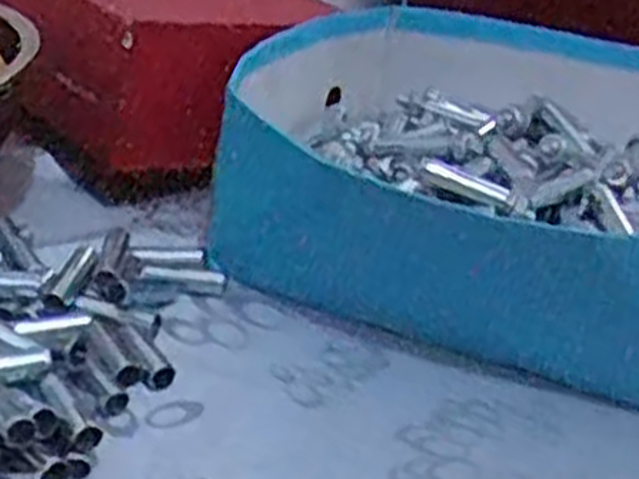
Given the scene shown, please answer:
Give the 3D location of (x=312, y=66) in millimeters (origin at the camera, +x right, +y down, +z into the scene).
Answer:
(-4, -99, 604)

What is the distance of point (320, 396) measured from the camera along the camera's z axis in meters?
0.441

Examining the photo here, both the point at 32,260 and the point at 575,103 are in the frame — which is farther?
the point at 575,103

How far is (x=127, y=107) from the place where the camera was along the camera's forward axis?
1.994 ft

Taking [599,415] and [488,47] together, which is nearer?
[599,415]

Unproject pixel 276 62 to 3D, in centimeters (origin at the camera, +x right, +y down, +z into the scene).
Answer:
(-2.2, -9.2, 55.2)

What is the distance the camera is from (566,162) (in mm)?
488

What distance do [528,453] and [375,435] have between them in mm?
60

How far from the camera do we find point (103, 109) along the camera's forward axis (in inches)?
24.20

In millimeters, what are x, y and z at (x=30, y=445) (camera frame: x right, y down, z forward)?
(-101, 72, 382)

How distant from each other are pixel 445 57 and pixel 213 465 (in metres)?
0.320

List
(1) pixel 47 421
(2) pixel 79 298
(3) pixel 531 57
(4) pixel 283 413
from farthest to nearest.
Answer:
(3) pixel 531 57 > (2) pixel 79 298 > (4) pixel 283 413 > (1) pixel 47 421

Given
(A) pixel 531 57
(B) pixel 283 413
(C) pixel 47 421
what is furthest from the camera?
(A) pixel 531 57

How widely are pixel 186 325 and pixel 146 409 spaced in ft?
0.201

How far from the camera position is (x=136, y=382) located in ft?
1.430

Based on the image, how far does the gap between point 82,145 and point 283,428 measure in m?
0.278

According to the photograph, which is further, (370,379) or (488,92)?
(488,92)

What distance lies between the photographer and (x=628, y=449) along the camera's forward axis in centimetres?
41.3

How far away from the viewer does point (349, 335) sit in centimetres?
48.0

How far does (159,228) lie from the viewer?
556mm

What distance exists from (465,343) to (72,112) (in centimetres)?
28.8

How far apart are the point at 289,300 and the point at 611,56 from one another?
0.804 ft

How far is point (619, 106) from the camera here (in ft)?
1.975
